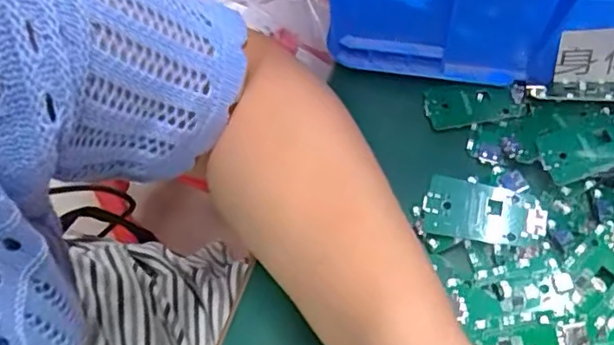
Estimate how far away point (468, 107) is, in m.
0.368
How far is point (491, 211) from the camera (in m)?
0.315
